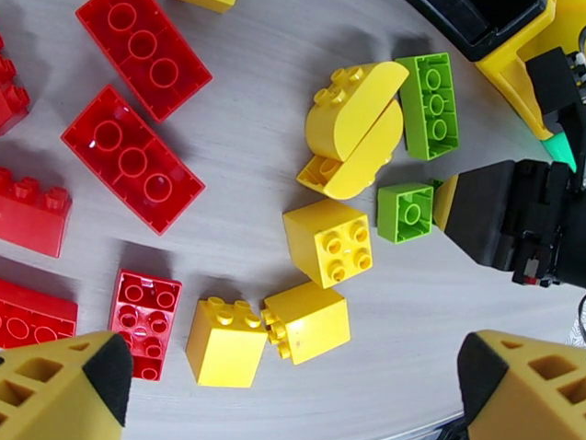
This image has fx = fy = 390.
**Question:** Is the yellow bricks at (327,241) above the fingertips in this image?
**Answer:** Yes.

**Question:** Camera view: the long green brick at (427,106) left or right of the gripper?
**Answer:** The answer is right.

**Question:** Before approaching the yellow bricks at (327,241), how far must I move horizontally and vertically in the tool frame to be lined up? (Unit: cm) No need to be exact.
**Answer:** The gripper should go 2 centimetres right and 3 centimetres down.

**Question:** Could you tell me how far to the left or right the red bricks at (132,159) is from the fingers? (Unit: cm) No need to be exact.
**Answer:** Estimate: 7 centimetres left.

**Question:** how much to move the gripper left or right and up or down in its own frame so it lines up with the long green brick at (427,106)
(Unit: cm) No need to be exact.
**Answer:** It's 9 centimetres right and 2 centimetres up.

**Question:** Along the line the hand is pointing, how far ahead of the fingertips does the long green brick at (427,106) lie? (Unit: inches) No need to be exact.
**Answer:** About 6 inches, forward only.

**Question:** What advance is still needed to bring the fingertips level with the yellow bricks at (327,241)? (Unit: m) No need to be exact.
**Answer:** 0.09 metres along the approach axis.

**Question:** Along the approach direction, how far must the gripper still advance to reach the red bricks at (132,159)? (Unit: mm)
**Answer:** 90 millimetres ahead.

